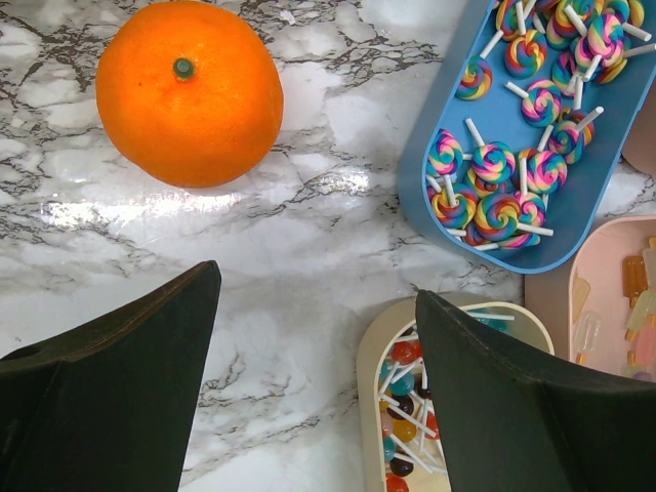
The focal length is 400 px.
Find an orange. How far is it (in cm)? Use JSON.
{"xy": [190, 91], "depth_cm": 14.3}
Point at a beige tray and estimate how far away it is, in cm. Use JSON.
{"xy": [397, 318], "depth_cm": 20.8}
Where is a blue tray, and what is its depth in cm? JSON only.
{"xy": [495, 113], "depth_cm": 23.5}
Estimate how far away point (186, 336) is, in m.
0.123
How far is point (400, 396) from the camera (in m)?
0.227
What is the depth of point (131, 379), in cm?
9.0
